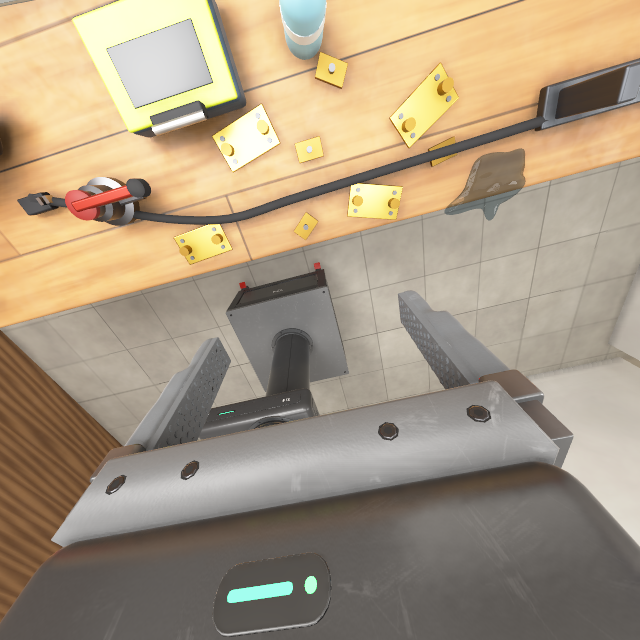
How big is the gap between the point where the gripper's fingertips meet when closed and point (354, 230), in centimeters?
40.9

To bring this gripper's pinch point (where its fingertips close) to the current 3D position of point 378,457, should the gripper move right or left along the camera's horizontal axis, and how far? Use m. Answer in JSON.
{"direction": "right", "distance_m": 0.019}

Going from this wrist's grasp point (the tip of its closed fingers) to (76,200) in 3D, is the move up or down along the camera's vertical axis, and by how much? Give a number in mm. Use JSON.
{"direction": "up", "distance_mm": 190}

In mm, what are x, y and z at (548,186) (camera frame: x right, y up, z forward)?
(1073, 627, 1169)

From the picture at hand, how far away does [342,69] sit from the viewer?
0.383m

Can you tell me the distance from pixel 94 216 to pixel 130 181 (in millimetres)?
95

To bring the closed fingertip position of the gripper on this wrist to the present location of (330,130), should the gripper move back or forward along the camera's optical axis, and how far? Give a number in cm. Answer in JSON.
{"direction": "forward", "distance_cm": 27.2}

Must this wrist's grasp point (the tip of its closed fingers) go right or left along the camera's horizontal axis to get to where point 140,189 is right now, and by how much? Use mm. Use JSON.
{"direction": "left", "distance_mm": 264}

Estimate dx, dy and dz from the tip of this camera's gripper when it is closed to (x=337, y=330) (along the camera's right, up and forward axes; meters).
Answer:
(0.088, -0.043, 1.002)

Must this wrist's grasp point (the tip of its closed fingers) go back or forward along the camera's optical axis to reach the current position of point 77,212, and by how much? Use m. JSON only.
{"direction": "forward", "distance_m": 0.238}

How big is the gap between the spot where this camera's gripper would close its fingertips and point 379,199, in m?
0.418

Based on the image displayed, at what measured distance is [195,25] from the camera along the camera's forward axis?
31.9 centimetres

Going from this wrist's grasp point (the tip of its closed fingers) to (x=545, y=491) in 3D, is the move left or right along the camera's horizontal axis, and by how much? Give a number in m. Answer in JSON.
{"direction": "right", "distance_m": 0.044}

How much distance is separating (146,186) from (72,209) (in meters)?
0.126

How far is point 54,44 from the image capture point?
0.363 meters

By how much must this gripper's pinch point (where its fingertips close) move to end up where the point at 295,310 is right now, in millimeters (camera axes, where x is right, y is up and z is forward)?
(-101, 47, 942)

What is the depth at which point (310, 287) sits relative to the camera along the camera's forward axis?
1086mm

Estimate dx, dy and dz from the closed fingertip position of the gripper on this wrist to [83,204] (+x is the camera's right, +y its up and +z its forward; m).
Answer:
(-0.360, 0.184, 0.231)

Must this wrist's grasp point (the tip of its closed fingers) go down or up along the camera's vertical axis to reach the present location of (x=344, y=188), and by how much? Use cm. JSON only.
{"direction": "up", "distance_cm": 25.4}
